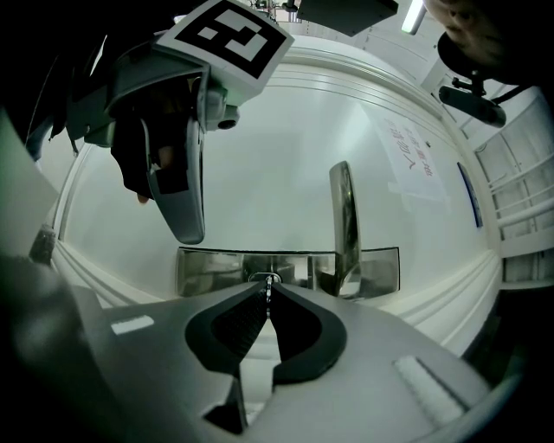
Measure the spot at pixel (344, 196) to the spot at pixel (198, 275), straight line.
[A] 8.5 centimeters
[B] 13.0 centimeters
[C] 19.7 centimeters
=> C
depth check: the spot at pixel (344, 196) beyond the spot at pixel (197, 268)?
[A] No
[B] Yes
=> A
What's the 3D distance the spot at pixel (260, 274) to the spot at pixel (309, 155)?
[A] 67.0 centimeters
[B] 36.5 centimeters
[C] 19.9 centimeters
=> C
